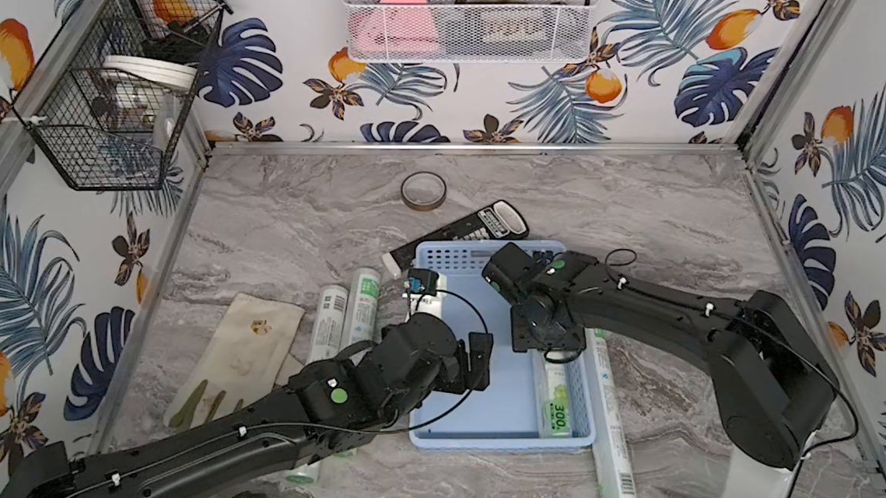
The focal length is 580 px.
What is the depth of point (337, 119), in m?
1.242
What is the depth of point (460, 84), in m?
1.168
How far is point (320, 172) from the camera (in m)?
1.199
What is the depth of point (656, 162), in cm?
121.7
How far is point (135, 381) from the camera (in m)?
0.927
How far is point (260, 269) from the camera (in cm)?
105.3
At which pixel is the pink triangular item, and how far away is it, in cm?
(404, 24), 88.6 cm
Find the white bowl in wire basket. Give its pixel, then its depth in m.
(122, 76), 0.794 m
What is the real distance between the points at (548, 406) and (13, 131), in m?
0.785
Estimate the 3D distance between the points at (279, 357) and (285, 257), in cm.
20.3
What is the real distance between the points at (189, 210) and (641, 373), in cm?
91.3
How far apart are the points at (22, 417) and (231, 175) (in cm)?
56.8
